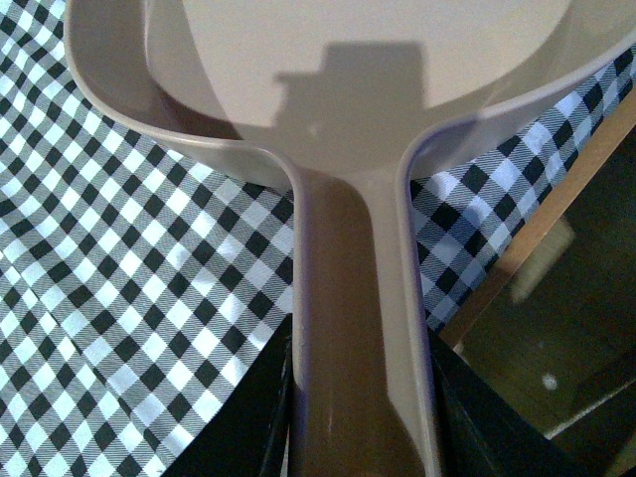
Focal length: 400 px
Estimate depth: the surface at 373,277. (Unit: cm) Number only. 10.1
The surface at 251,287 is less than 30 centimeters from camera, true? Yes.
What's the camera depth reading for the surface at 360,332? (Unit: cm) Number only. 9.6
